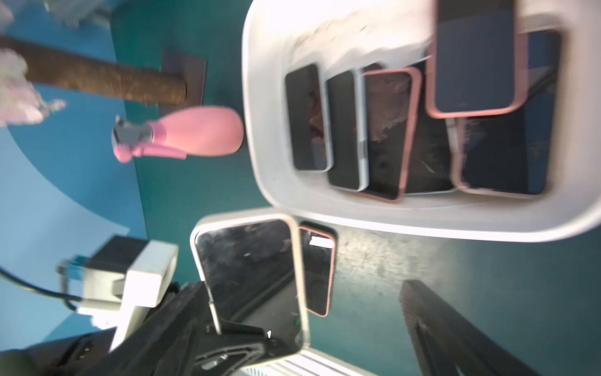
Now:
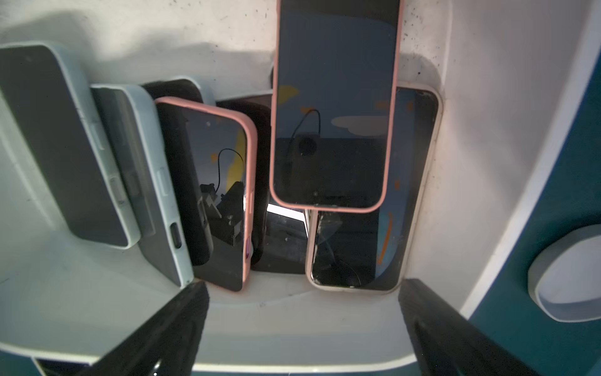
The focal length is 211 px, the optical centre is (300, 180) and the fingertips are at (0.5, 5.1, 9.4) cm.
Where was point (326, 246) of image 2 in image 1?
[474, 154]
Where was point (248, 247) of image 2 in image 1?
[407, 157]
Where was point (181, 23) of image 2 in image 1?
[369, 41]
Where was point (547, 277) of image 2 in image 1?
out of view
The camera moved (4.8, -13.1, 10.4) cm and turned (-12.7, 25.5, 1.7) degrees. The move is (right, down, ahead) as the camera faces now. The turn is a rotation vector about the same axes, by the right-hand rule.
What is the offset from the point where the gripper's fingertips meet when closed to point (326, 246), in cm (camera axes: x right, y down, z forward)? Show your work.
In image 1: (474, 154)
Lens distortion: small
Without the rotation = (474, 154) rotated by (12.7, -25.5, -1.7) degrees = (356, 112)
Shift in y = 112 − 246 = -134 px
Pixels from centre = 112 − 180 = -68 px
Depth = (focal length × move down − pixels from centre × move ahead) ÷ shift = (211 × (-13.1) − (-68) × 10.4) ÷ (-134) = (-2764.1 − (-707.2)) ÷ (-134) = -2056.9 ÷ (-134) = 15.4 cm
Right of the camera ≈ 2.0 cm
Down from the camera ≈ 4.5 cm
Offset = (right, down, depth) − fingertips = (2.0, 4.5, 15.4) − (0.5, 5.1, 9.4) = (1.5, -0.6, 6.0) cm
If I closed now, would that point be between the fingertips? no
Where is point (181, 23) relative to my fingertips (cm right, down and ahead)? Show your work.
In image 1: (369, 41)
Lens distortion: small
Without the rotation = (369, 41) rotated by (12.7, -25.5, -1.7) degrees = (271, -31)
Shift in x = 271 − 181 = 90 px
Pixels from centre = 271 − 300 = -29 px
Depth = (focal length × move right − pixels from centre × move ahead) ÷ shift = (211 × 4.8 − (-29) × 10.4) ÷ 90 = (1012.8 − (-301.6)) ÷ 90 = 1314.4 ÷ 90 = 14.6 cm
Right of the camera ≈ -8.2 cm
Down from the camera ≈ -10.1 cm
Offset = (right, down, depth) − fingertips = (-8.2, -10.1, 14.6) − (0.5, 5.1, 9.4) = (-8.7, -15.2, 5.2) cm
If I closed now, would that point be between the fingertips? no
